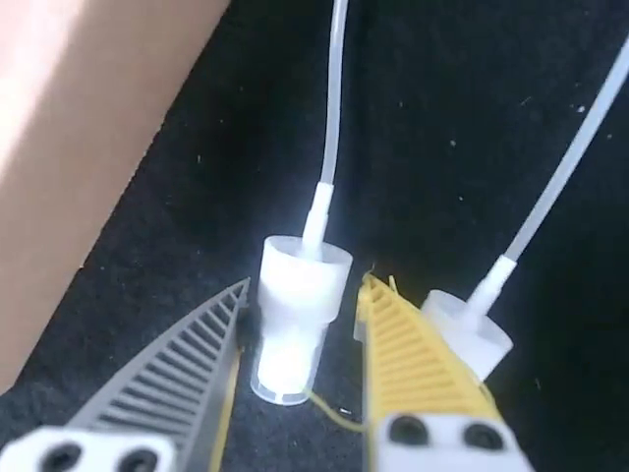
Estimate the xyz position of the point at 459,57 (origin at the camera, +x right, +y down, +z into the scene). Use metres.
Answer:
(0.044, -0.048, 0.126)

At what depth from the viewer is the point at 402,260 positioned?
0.134 meters

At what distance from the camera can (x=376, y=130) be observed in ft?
0.430

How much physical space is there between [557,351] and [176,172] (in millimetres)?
127

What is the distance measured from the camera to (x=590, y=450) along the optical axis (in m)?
0.133

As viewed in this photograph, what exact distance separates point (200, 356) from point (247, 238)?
0.049 metres

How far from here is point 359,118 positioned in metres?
0.131

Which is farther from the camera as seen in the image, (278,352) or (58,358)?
(58,358)

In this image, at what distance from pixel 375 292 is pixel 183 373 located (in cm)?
5.4

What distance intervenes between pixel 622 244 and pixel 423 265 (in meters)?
0.054

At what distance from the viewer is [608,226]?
0.408 feet

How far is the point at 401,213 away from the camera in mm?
132

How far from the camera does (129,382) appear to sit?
0.089m

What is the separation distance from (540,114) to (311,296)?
81mm

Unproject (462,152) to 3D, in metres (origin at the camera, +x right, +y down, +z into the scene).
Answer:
(0.046, -0.022, 0.128)

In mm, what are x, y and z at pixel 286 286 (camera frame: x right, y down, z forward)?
(-4, 14, 113)

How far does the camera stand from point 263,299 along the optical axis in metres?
0.118

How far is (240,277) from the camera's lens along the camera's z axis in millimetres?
143
